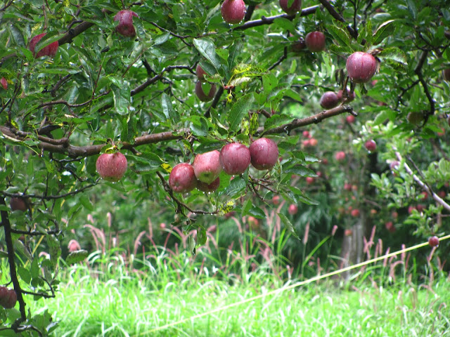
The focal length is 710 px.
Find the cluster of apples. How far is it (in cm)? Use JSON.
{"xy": [225, 163], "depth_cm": 155.7}
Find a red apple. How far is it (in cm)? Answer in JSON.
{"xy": [235, 158], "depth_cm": 154.0}
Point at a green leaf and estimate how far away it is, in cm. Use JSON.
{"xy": [240, 111], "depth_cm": 158.6}
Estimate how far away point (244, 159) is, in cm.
154.2
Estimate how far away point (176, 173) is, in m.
1.670
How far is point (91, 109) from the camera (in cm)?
177.4
